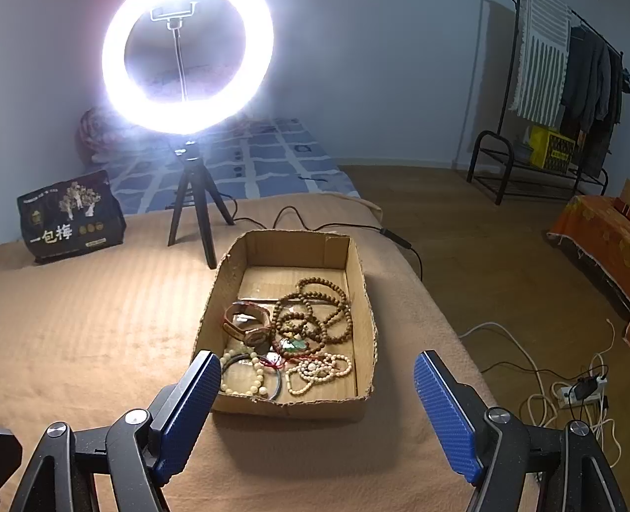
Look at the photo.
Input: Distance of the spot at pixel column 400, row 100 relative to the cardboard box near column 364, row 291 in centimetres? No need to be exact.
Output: 169 centimetres.
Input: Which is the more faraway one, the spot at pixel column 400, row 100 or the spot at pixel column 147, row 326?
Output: The spot at pixel column 400, row 100.
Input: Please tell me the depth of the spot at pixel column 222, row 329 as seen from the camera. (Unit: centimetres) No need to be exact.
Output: 34 centimetres.
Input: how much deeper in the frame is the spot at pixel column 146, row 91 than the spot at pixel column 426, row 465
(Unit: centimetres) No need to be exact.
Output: 12 centimetres.
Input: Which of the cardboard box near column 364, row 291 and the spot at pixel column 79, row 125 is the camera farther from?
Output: The spot at pixel column 79, row 125.
